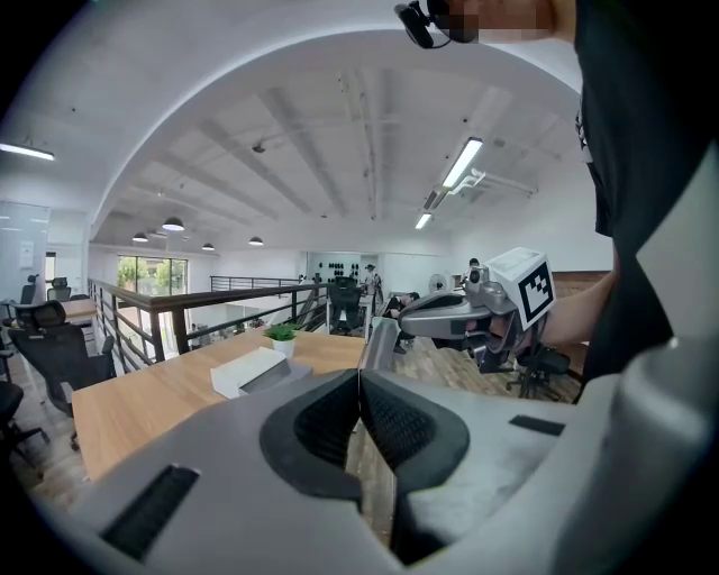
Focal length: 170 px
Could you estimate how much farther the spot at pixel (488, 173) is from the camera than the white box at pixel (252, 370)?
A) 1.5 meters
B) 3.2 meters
A
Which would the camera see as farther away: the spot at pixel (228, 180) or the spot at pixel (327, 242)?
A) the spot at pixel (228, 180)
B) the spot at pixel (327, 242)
B
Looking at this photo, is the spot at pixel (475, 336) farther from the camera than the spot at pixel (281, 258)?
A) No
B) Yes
A
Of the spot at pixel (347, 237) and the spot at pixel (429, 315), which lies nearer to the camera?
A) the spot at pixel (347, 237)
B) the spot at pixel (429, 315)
B
